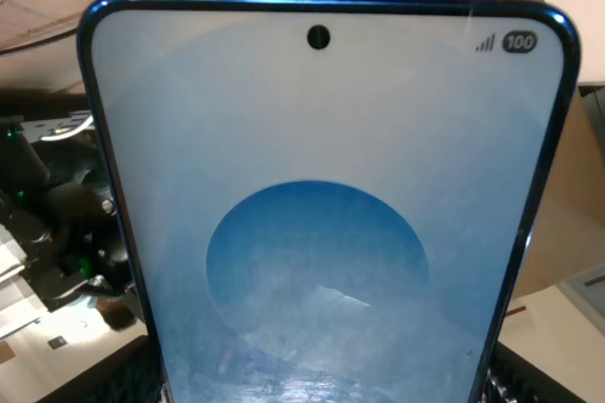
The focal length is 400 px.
What would it take, sideways and vertically, for the arm to point at the phone at (327,131)?
a. 0.2 cm to the right and 5.6 cm up b. 0.2 cm to the right and 5.6 cm down
a
I'd like the distance from the camera to the phone at (327,131).
a. 50.0 cm b. 25.8 cm c. 6.9 cm d. 13.4 cm
c
